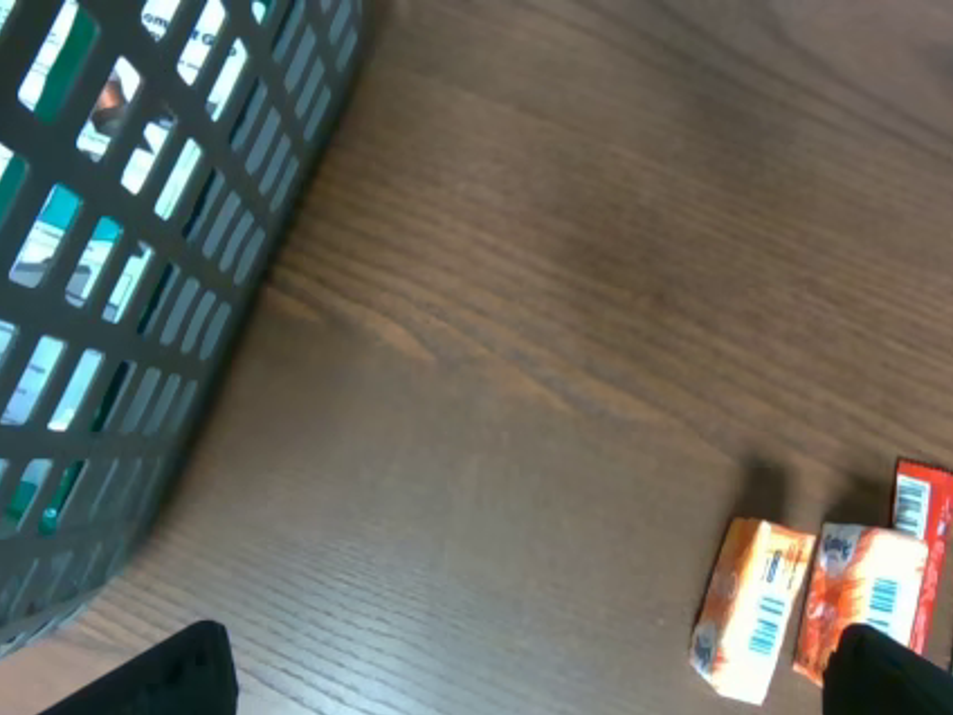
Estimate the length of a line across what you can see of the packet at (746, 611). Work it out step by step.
True size ≈ 7.3 cm
Opposite edges: (720, 692), (774, 525)
Apparent size = sqrt((774 - 720)^2 + (692 - 525)^2) = 176 px
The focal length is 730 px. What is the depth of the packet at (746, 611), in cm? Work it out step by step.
Distance = focal length * true size / apparent size = 730 * 7.3 / 176 = 30.3 cm
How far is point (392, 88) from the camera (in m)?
0.39
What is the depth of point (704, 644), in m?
0.33
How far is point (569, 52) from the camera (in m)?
0.39
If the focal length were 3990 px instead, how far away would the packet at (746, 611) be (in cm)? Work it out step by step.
Distance = focal length * true size / apparent size = 3990 * 7.3 / 176 = 165.5 cm
